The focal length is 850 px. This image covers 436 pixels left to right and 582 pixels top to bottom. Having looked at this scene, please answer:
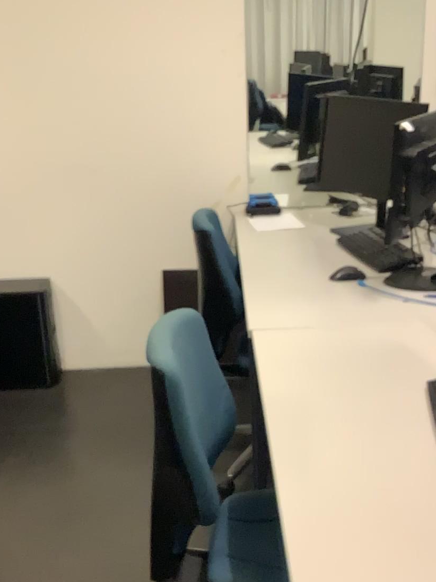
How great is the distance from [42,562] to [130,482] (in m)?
0.53

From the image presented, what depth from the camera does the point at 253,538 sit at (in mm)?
1821

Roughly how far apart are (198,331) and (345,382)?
38cm

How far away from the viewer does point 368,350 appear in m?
2.14

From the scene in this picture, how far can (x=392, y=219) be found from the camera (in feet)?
10.8

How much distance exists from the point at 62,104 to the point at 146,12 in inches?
20.4

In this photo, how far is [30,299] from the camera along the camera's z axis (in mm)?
3744

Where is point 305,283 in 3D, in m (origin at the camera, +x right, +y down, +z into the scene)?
(0.28, -0.02, 2.73)

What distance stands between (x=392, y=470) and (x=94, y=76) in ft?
8.59

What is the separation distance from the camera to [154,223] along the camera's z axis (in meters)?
3.89

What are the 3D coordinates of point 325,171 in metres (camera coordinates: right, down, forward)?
(0.44, -0.48, 3.50)

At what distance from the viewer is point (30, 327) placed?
3.77 m

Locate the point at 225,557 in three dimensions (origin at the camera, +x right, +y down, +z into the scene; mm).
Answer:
(16, 555, 1749)

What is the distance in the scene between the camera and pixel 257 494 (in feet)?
6.80

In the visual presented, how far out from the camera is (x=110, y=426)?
3456 mm

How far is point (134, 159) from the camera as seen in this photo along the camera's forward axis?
3807 millimetres
